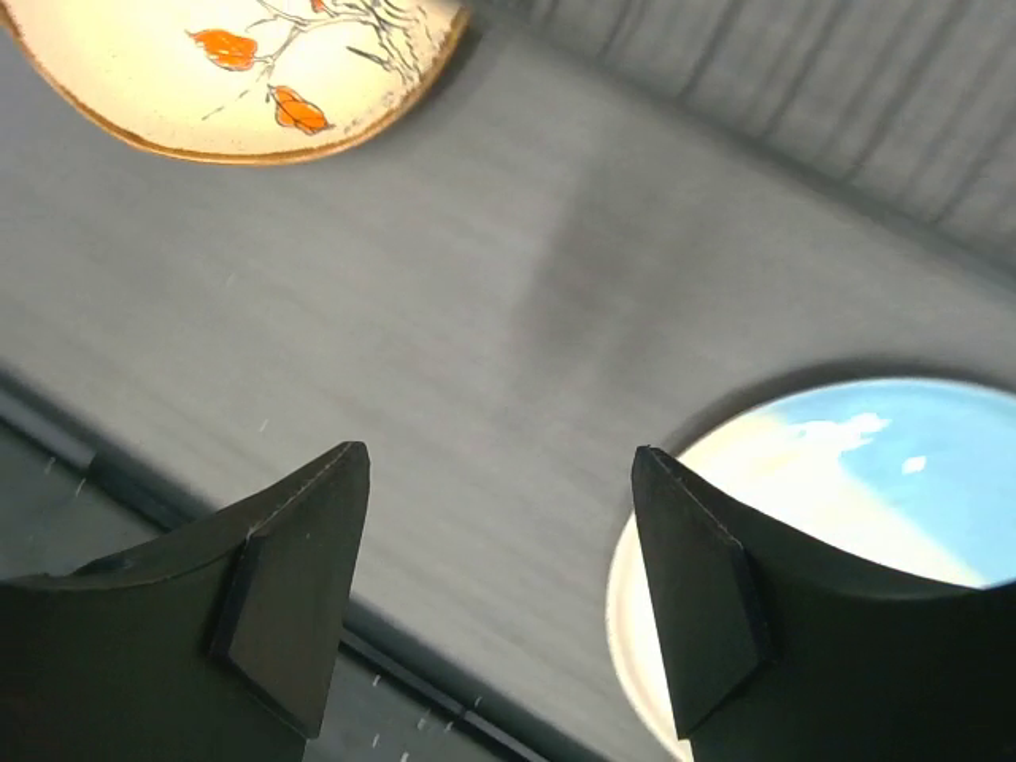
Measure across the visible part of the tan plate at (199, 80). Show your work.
Actual size ~ 15.3 cm
Opposite edges: (50, 82), (432, 82)
Size in the image = 432 - 50 = 382 px
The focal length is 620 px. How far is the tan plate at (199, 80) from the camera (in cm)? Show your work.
Distance = focal length * actual size / size in the image = 620 * 15.3 / 382 = 24.8 cm
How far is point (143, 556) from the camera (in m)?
0.08
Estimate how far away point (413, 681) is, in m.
0.33
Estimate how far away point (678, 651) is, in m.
0.11
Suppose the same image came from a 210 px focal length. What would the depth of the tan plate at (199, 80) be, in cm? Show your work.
Distance = focal length * actual size / size in the image = 210 * 15.3 / 382 = 8.4 cm
